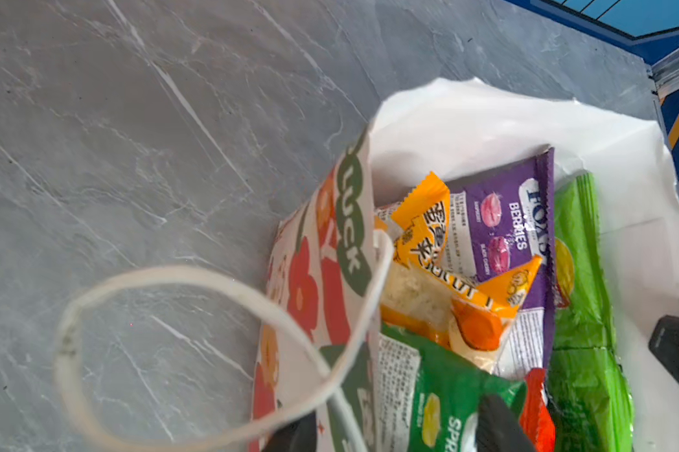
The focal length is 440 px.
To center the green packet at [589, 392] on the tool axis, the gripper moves 9.1 cm right and 9.0 cm down.
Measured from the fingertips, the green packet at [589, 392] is 15.0 cm away.
